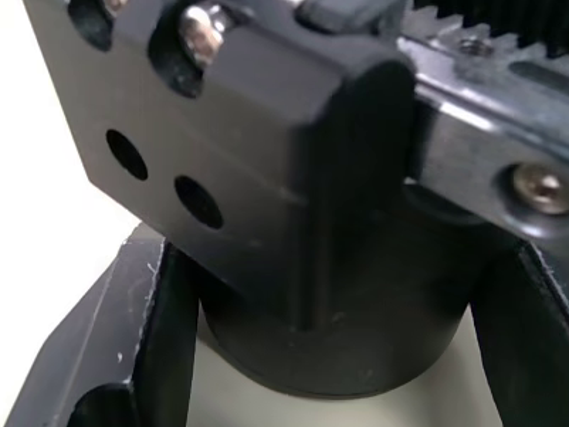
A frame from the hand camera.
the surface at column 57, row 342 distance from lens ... 2.5 in
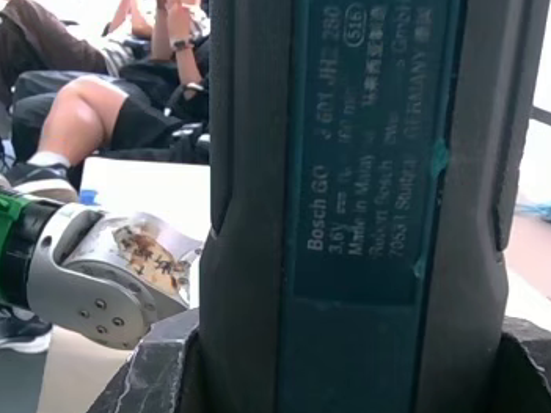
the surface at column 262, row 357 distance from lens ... 2.7 in
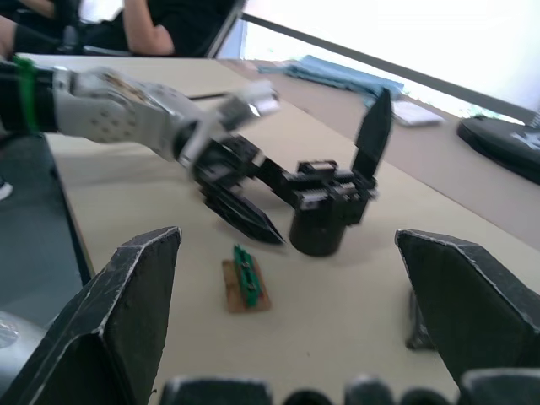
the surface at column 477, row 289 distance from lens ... 2.7 in
